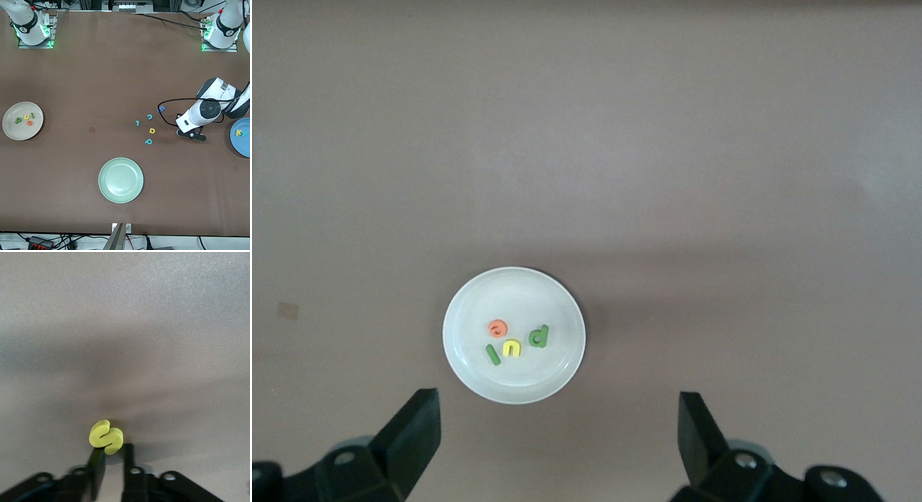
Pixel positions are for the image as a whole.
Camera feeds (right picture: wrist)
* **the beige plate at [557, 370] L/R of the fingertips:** left
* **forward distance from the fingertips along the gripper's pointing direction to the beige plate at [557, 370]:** 39.9 cm
